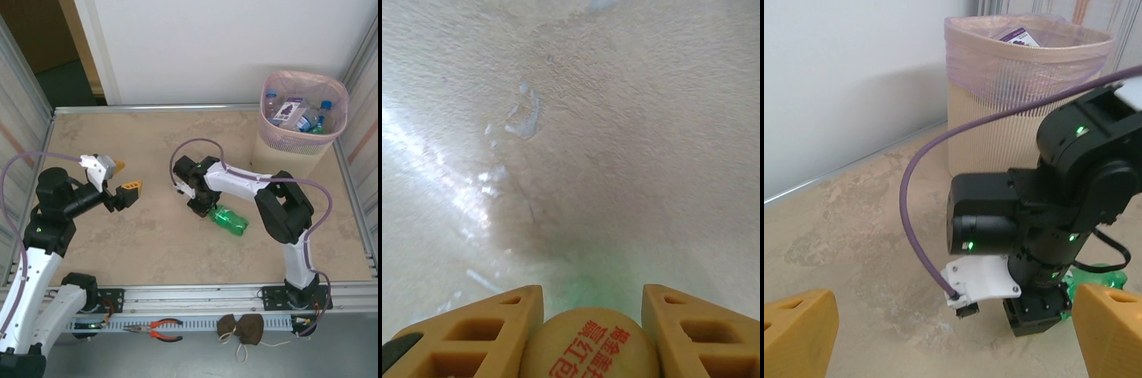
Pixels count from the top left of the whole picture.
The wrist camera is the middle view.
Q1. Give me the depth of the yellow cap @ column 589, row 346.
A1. It's about 6.3 centimetres away.

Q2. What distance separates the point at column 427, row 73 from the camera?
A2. Close to 8.2 centimetres.

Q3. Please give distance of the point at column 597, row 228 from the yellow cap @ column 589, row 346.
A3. Close to 4.5 centimetres.

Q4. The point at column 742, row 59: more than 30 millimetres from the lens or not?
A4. yes

